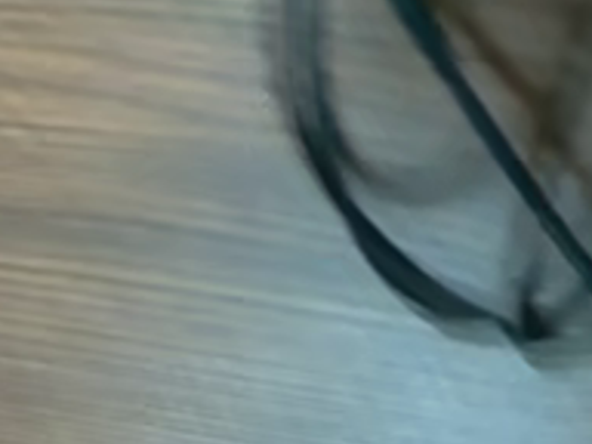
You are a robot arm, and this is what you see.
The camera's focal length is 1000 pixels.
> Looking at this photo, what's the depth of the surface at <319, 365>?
24.5 centimeters.
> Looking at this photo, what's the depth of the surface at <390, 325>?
23.5 centimeters.
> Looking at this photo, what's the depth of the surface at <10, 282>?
25.7 centimeters.
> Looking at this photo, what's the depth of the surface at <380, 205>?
22.4 centimeters.
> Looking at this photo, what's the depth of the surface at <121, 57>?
22.4 centimeters.
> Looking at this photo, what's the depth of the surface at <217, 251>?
23.9 centimeters.
